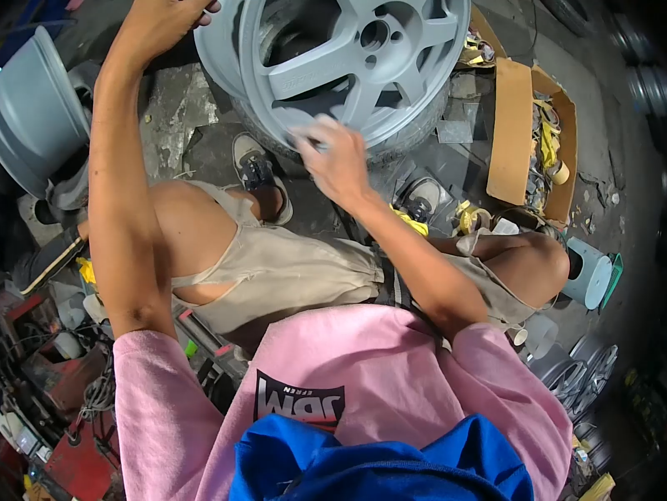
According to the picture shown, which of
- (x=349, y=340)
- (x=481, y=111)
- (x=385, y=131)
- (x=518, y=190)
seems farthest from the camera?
(x=481, y=111)

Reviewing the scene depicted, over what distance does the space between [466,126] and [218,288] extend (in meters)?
0.776

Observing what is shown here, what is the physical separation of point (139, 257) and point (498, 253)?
51.3 cm

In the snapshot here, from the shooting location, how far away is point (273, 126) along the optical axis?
0.310m

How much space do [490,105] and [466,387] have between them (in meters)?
0.817

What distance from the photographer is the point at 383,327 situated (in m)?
0.354

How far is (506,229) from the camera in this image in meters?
0.668

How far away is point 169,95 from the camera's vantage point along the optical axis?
1.874ft

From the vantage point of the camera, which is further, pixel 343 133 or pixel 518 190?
pixel 518 190

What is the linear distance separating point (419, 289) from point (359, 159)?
18.7 centimetres

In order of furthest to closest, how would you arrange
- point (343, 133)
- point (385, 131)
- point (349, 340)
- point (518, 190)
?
point (518, 190)
point (385, 131)
point (349, 340)
point (343, 133)

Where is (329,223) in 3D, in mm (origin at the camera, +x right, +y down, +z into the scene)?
(-12, -77, 727)

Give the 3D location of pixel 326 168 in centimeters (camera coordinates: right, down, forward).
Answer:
(-0.8, -10.2, 30.9)

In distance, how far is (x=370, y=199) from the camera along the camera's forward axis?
32.3 centimetres

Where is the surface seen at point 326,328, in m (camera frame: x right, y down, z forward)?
(-0.009, 0.097, 0.312)

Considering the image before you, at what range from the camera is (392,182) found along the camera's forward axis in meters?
0.680

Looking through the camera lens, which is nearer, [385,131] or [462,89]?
[385,131]

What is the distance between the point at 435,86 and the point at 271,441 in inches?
25.90

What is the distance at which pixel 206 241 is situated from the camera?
25.1cm

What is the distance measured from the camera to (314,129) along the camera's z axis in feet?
1.037

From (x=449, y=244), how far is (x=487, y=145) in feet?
1.405

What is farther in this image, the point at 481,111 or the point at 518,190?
the point at 481,111

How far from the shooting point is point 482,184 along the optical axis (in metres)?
0.695
